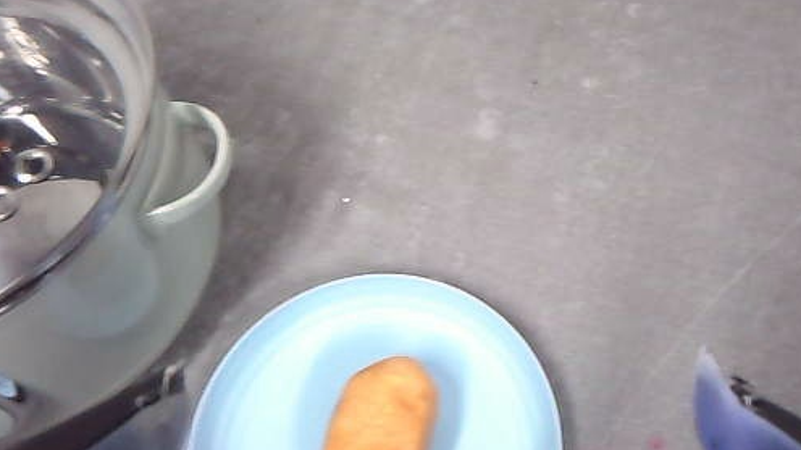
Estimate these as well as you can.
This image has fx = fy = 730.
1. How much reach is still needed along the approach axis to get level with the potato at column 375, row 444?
around 18.2 cm
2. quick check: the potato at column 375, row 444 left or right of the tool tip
left
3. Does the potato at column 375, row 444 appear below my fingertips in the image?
yes
